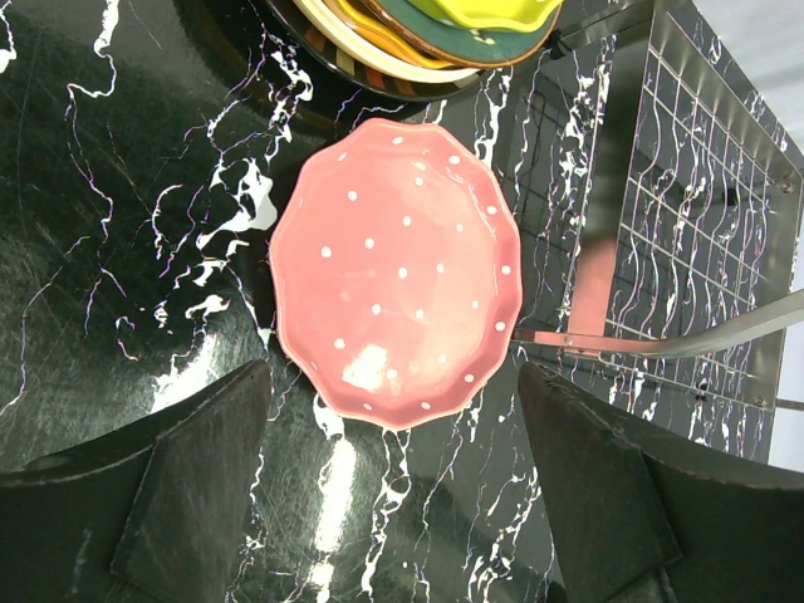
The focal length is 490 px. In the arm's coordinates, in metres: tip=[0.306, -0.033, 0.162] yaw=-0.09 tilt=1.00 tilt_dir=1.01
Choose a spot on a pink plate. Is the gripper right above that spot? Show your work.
Pink plate: at (395, 244)
Where the gripper would land: (237, 334)
Gap right in the image: about 0.098 m
Gap up in the image: about 0.057 m
Image right, in the arm's axes = (cos(yaw), sin(yaw)) = (cos(-0.09), sin(-0.09)) = (0.996, -0.090)
Image up, in the arm's axes = (-sin(yaw), cos(yaw)) = (0.090, 0.996)
Move = gap right * image right + gap up * image up = 0.098 * (0.996, -0.090) + 0.057 * (0.090, 0.996) = (0.103, 0.048) m
Goal = tip + move = (0.306, -0.033) + (0.103, 0.048) = (0.409, 0.015) m
Distance to move = sqrt(0.103^2 + 0.048^2) = 0.114 m
Lined up (within 0.02 m)? 0.114 >= 0.02, so no
